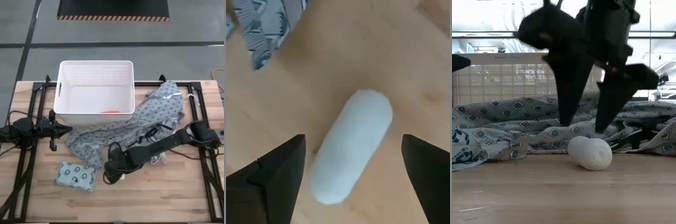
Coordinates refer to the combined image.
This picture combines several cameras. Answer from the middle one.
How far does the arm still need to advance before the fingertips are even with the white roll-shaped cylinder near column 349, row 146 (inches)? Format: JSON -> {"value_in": 0.8}
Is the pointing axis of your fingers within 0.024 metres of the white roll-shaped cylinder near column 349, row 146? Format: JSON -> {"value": true}
